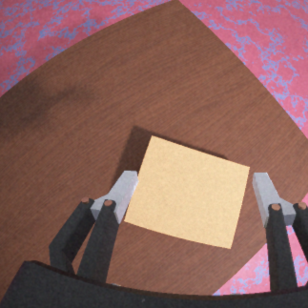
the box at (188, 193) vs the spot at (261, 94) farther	the spot at (261, 94)
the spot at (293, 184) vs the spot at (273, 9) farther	the spot at (273, 9)
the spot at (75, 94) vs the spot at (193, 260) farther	the spot at (75, 94)
